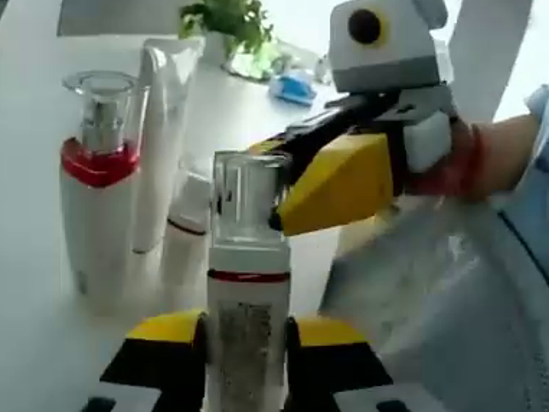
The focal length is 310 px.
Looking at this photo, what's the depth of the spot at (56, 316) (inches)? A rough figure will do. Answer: 7
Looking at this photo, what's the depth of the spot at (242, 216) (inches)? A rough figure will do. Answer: 4
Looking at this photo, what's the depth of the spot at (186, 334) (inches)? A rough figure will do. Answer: 4
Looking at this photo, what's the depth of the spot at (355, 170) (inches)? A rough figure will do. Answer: 4
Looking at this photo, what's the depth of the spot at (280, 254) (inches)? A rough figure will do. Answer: 4
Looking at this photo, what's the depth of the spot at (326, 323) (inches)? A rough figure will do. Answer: 4
